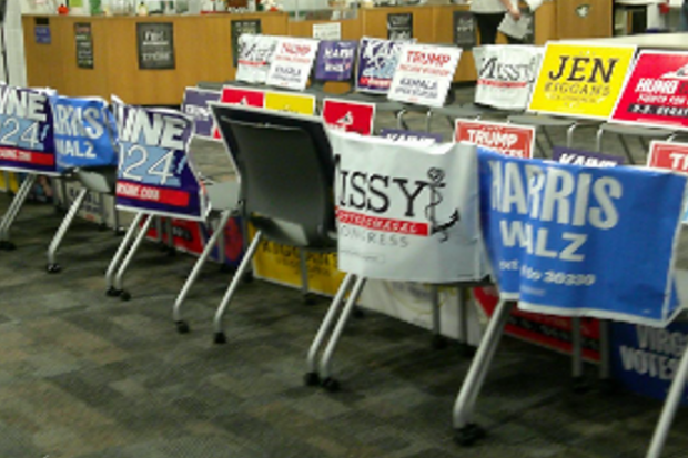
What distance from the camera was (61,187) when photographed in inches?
261

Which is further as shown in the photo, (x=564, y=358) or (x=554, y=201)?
(x=564, y=358)

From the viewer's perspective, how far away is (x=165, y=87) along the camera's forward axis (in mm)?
10746

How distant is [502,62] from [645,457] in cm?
435

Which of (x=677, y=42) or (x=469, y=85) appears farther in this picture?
(x=469, y=85)

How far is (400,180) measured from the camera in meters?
3.30

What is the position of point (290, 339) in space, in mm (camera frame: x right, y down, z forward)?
(-208, 425, 4238)

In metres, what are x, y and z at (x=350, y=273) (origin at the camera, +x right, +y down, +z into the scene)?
(0.02, 0.15, 3.64)

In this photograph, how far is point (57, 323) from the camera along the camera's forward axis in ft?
14.8

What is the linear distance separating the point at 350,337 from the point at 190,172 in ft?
3.30

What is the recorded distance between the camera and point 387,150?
10.9ft

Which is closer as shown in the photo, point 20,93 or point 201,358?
point 201,358

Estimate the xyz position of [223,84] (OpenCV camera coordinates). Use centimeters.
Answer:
(-89, -106, 805)

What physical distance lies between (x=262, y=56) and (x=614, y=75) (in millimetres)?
3091

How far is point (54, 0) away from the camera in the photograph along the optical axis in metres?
11.2

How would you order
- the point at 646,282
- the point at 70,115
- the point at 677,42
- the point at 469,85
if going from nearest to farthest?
the point at 646,282 → the point at 70,115 → the point at 677,42 → the point at 469,85

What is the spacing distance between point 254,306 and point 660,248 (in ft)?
7.24

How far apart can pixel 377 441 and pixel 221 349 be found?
3.38ft

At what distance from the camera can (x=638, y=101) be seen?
20.8 feet

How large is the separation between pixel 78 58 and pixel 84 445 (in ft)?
26.1

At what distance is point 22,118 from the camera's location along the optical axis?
5572 millimetres

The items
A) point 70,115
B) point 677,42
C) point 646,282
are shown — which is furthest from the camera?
point 677,42

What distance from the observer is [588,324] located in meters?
3.69
